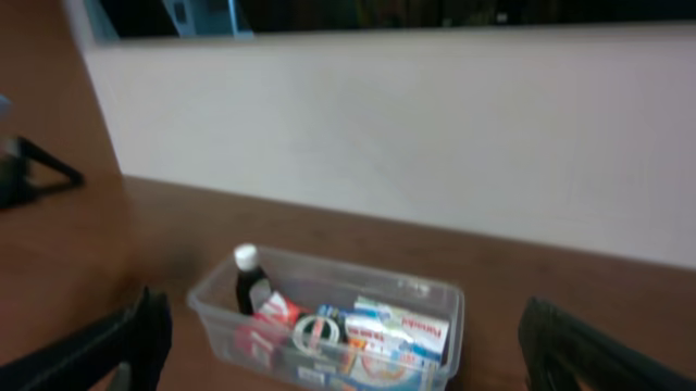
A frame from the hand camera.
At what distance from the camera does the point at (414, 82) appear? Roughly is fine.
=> 639 millimetres.
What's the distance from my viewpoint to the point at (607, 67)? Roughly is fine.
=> 525 millimetres.
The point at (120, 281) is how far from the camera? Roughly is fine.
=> 611 millimetres.
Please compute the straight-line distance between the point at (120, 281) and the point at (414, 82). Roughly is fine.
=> 631 millimetres.
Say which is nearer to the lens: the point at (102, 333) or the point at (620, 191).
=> The point at (102, 333).
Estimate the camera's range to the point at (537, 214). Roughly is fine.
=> 651 millimetres.
